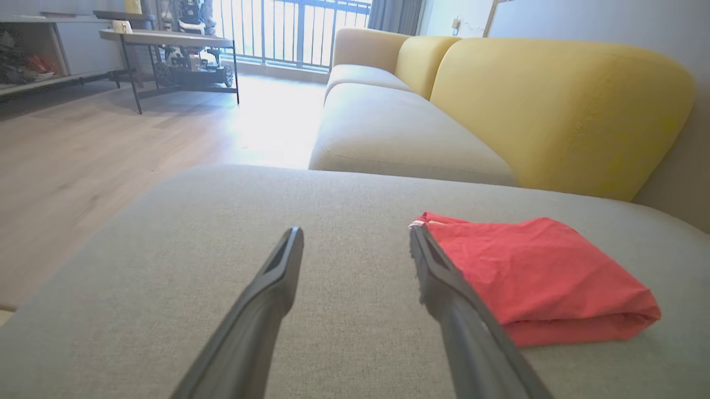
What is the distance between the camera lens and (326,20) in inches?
124.72

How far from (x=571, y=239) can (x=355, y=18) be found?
11.649 feet

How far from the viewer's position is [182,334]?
21.3 centimetres

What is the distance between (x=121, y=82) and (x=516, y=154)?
297.6 centimetres

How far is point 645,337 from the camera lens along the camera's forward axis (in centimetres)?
25.5

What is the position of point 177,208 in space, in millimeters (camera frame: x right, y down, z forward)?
(-234, 23, 356)

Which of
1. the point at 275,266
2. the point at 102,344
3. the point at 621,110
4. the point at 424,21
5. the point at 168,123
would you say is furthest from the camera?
the point at 424,21

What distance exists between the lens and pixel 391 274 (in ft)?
0.94

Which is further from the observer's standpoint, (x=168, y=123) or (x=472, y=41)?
(x=168, y=123)

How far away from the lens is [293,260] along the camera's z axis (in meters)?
0.09

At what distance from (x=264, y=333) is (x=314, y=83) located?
11.381 feet

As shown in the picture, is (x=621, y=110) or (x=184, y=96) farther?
(x=184, y=96)

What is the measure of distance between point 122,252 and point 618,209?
31.60 inches

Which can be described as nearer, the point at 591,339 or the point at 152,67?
the point at 591,339

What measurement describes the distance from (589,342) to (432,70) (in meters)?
1.60

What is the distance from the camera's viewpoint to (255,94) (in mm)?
2443

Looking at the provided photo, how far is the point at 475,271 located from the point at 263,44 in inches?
147.13

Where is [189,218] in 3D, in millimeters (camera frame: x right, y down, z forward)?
(-205, 35, 337)

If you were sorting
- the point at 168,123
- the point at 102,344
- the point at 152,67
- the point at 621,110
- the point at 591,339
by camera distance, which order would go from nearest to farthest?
the point at 102,344 < the point at 591,339 < the point at 621,110 < the point at 168,123 < the point at 152,67

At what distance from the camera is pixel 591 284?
0.24 metres

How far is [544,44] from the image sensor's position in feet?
2.60

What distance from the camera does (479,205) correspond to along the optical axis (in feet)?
1.41

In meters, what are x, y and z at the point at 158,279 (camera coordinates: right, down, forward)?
(-0.187, 0.086, 0.255)
